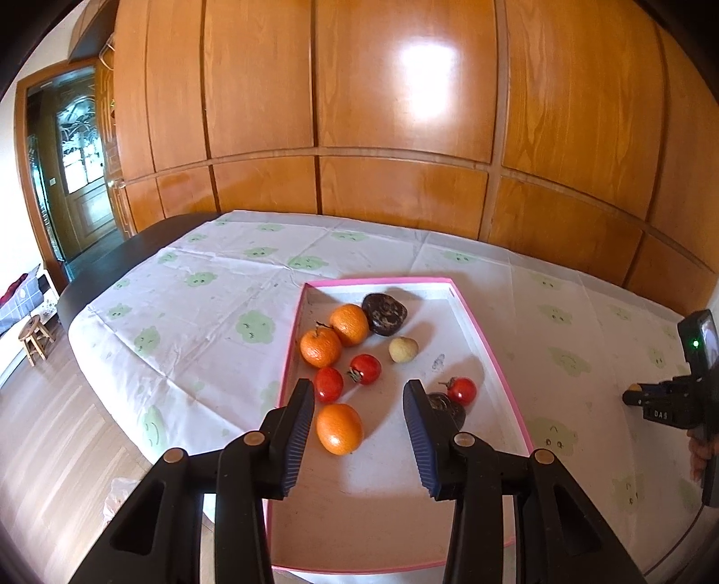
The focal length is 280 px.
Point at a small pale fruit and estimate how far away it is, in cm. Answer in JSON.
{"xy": [403, 349], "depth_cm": 25.7}
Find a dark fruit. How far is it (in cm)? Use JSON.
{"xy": [385, 313], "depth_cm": 29.1}
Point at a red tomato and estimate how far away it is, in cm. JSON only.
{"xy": [365, 368], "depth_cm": 23.9}
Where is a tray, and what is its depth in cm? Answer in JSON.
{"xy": [360, 511], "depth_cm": 15.9}
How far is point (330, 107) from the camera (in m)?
0.470
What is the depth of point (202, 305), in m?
0.355
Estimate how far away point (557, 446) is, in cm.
18.6
